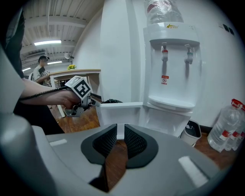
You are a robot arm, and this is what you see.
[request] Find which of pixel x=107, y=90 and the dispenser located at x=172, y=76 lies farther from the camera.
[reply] pixel x=107, y=90
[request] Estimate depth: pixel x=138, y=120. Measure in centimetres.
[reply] approx. 37.5 centimetres
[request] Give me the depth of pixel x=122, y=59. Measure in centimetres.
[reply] approx. 51.7 centimetres
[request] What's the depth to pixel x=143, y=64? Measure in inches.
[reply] approx. 23.7 inches
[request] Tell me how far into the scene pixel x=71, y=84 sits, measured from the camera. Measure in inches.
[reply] approx. 6.4 inches
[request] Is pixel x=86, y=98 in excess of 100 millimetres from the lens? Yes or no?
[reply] yes
